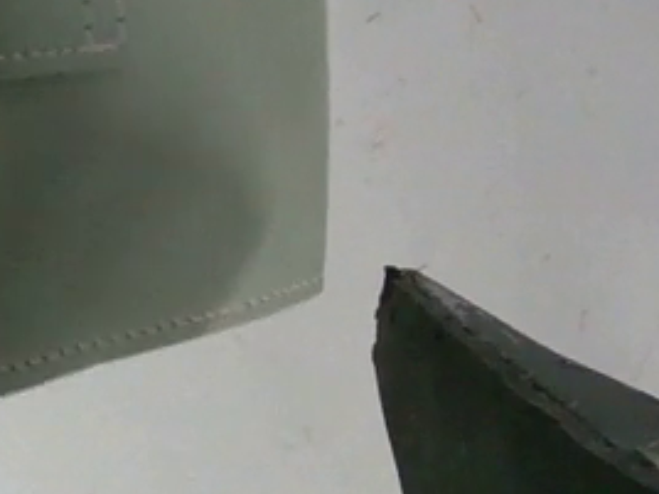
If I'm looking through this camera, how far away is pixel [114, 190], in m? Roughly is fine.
About 0.14 meters
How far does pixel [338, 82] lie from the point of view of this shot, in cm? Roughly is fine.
About 33 centimeters
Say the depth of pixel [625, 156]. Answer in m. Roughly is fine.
About 0.39 meters
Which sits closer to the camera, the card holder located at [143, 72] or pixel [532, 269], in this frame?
The card holder located at [143, 72]
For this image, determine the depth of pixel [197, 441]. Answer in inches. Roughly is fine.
About 13 inches
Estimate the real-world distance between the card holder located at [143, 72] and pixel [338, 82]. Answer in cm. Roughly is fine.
About 20 centimeters
